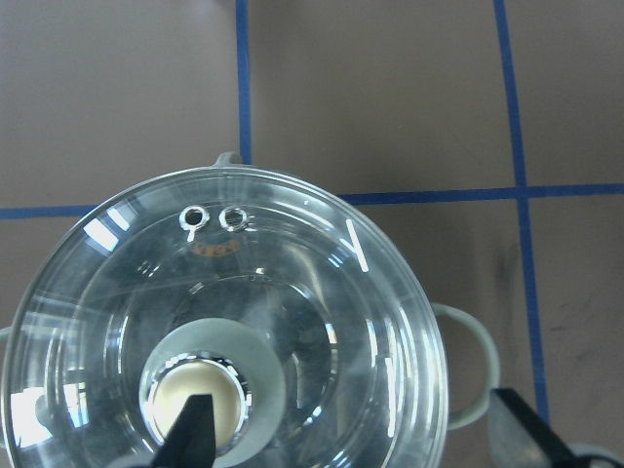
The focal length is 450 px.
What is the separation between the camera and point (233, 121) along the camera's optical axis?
40.3cm

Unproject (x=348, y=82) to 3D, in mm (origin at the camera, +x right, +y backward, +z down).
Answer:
(28, -407, -134)

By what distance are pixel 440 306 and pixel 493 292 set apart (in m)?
0.14

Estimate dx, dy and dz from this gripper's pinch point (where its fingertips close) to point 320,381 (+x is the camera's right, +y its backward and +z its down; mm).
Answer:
(-9, -142, 41)

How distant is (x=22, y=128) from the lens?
0.40m

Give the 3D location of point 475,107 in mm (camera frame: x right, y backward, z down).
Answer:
(141, -404, -111)

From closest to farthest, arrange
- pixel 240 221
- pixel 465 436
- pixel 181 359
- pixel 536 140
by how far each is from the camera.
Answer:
1. pixel 181 359
2. pixel 240 221
3. pixel 465 436
4. pixel 536 140

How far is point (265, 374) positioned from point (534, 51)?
37.8 cm

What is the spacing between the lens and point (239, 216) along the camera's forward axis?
0.930 feet

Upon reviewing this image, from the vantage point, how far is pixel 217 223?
11.30 inches

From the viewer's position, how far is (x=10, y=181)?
39.8cm

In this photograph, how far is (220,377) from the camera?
0.19m

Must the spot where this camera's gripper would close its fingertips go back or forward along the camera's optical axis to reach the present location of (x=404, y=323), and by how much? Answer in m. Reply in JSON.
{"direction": "forward", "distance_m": 0.096}

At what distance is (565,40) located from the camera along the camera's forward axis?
411 mm

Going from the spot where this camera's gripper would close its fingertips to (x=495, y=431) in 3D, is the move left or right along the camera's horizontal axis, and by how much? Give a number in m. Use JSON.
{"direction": "right", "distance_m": 0.045}

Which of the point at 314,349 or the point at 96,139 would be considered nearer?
the point at 314,349

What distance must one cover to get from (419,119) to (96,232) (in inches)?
10.98

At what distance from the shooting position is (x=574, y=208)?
393 mm

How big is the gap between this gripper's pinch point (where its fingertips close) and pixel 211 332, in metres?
0.08

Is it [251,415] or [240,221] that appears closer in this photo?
[251,415]

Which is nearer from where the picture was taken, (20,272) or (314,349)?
(314,349)

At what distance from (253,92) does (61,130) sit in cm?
17.5

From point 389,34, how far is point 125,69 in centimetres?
24.3

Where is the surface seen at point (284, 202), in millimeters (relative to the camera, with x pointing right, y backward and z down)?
(-20, -271, -17)

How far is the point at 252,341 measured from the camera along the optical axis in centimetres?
21.5

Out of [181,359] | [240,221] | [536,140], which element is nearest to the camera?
[181,359]

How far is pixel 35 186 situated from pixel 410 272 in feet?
1.12
